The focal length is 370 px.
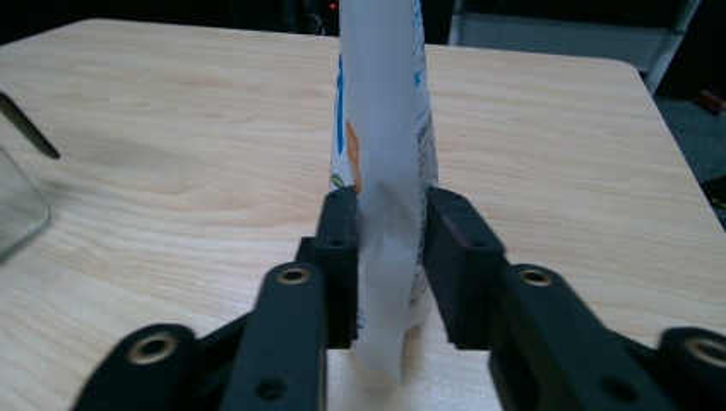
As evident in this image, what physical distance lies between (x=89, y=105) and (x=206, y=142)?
0.16m

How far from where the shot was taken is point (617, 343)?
54mm

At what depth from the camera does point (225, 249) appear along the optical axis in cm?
21.4

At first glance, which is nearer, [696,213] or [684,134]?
[696,213]

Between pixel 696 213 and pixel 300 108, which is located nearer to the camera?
pixel 696 213

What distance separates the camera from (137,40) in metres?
0.52

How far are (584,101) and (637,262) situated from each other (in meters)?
0.19

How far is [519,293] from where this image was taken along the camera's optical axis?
0.07 meters

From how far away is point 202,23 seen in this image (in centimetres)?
142.2

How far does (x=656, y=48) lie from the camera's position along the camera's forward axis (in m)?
1.26

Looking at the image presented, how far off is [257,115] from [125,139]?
0.363ft

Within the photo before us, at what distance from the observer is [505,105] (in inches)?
13.24

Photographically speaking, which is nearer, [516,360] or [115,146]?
[516,360]

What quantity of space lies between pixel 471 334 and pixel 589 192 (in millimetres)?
208

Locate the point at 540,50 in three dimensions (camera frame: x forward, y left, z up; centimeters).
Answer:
(141.6, -68.1, 59.3)

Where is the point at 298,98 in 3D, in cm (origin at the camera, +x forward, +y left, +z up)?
(36.1, 6.2, 10.4)

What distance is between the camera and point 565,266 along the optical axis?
0.20 meters
